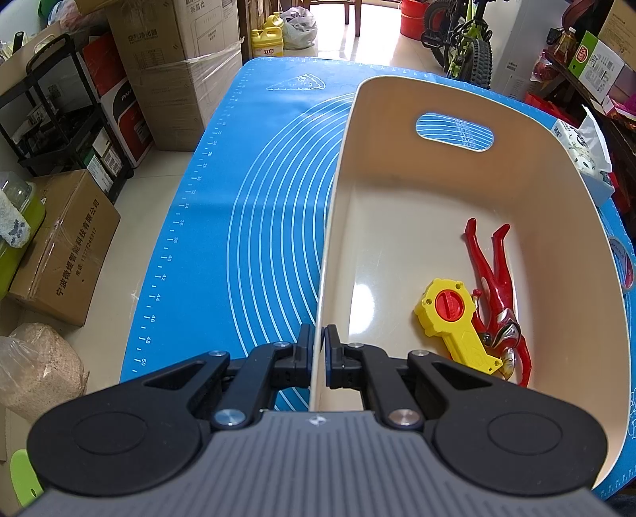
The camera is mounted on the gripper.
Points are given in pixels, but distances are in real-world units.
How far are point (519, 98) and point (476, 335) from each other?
Close to 1.592 metres.
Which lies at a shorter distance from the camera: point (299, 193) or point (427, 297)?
Should be point (427, 297).
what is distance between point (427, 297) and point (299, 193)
It's about 0.161 metres.
